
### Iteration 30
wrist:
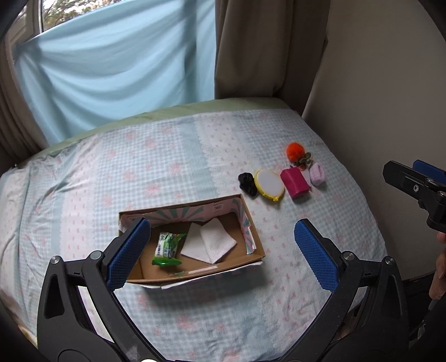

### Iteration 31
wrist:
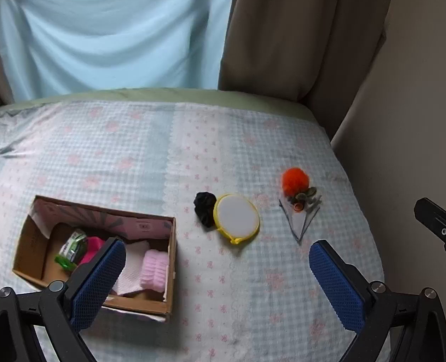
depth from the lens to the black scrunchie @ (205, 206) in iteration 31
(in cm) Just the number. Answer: 46.5
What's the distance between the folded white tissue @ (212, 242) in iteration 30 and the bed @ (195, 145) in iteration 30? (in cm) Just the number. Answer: 36.8
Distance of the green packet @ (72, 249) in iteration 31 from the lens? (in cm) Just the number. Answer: 33.8
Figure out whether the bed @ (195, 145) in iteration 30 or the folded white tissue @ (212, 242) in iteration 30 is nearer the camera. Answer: folded white tissue
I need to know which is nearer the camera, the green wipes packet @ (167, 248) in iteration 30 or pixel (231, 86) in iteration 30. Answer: green wipes packet @ (167, 248) in iteration 30
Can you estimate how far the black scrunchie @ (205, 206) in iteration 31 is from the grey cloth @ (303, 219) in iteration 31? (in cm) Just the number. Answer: 23.8
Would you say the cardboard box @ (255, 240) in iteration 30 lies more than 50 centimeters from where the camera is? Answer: No.
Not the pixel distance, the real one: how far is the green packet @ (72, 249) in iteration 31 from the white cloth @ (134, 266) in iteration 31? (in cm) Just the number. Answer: 13.3
